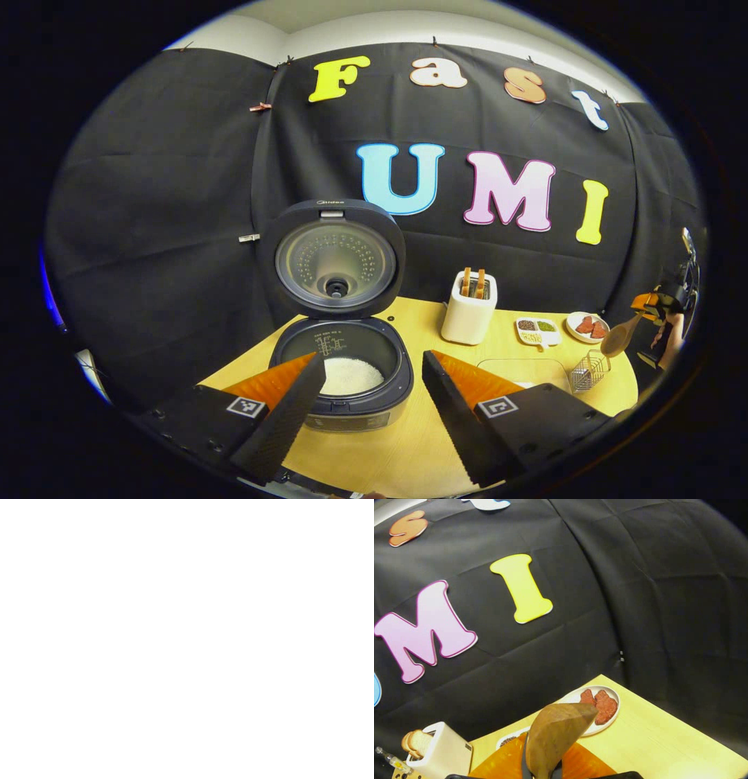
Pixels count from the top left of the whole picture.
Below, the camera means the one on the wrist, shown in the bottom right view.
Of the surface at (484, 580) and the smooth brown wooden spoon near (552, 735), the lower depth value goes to the smooth brown wooden spoon near (552, 735).
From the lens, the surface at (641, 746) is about 28.4 centimetres away.
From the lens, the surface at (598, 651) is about 82.2 centimetres away.
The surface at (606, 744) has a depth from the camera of 32.6 centimetres.
